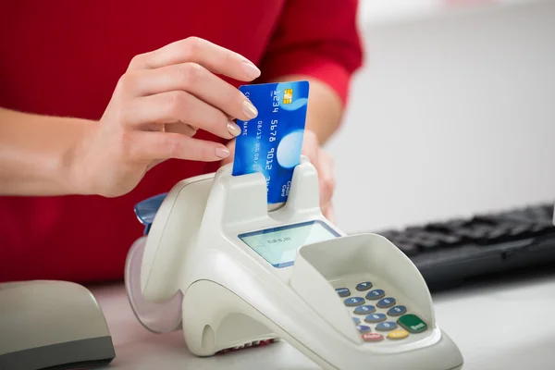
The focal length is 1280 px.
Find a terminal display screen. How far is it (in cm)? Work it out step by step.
Location: (286, 240)
Edge pixels: (252, 248), (334, 230)
Size in the image = √((334 − 252)² + (248 − 230)²) = 84 px
True size ≈ 5.6 cm
Depth = focal length × true size ÷ size in the image = 1280 × 5.6 ÷ 84 = 85.3 cm
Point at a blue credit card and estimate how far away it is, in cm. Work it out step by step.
Location: (273, 135)
Edge pixels: (268, 203), (280, 82)
Size in the image = √((280 − 268)² + (203 − 82)²) = 122 px
True size ≈ 8.1 cm
Depth = focal length × true size ÷ size in the image = 1280 × 8.1 ÷ 122 = 85.0 cm
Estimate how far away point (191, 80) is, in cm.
83.7
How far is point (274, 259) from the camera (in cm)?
83.7
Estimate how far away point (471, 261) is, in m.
1.02
